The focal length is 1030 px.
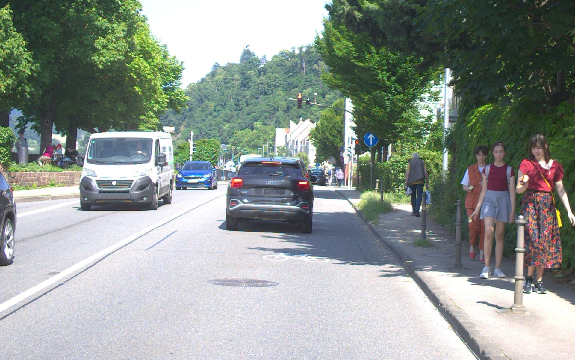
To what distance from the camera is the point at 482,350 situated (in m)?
8.16

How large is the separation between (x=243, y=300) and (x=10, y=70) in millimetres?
35099

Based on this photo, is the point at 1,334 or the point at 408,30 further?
the point at 408,30

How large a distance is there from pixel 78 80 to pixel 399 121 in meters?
29.9

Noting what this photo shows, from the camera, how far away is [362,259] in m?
15.4

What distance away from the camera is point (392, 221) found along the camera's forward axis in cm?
2354

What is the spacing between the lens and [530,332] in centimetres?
862

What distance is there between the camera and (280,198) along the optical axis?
20155 millimetres

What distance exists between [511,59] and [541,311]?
500cm

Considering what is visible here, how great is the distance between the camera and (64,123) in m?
64.3

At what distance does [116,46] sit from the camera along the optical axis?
48.2 m

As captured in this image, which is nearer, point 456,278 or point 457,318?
point 457,318

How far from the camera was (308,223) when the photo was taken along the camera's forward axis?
20688 mm

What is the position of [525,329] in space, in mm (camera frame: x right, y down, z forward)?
(2033, 1290, 8708)

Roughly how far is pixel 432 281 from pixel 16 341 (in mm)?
5642

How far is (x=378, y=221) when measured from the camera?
2392cm

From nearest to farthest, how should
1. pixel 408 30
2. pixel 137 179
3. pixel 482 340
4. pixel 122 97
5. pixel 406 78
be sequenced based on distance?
pixel 482 340, pixel 408 30, pixel 137 179, pixel 406 78, pixel 122 97

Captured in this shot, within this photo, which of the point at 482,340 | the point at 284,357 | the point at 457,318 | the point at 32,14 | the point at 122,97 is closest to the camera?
the point at 284,357

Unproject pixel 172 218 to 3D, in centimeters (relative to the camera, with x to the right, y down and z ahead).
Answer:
(-253, 93, 2285)

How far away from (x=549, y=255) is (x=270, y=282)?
3.36 m

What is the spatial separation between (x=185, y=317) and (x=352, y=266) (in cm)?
538

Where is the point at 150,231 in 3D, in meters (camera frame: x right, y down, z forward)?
(-2.52, 1.02, 19.11)

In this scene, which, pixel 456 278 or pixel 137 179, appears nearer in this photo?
pixel 456 278
